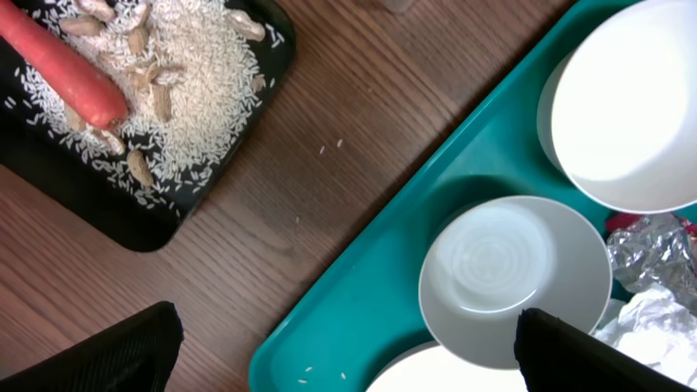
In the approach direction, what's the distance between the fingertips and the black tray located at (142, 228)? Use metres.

0.154 m.

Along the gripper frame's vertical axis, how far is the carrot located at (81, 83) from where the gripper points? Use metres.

0.039 m up.

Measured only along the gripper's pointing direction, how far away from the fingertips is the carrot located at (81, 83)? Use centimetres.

16.4 cm.

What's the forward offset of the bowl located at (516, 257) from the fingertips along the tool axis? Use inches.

5.7 in.

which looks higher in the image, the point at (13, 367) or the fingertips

The fingertips.

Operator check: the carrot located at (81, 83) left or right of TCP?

Left.

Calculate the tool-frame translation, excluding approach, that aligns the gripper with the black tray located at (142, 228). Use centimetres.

15.4 cm left, 6.4 cm down.

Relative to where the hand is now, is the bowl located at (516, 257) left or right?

Right.

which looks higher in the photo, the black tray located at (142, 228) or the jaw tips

The black tray located at (142, 228).

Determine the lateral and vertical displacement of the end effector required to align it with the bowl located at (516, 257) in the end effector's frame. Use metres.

0.125 m right, 0.084 m down.

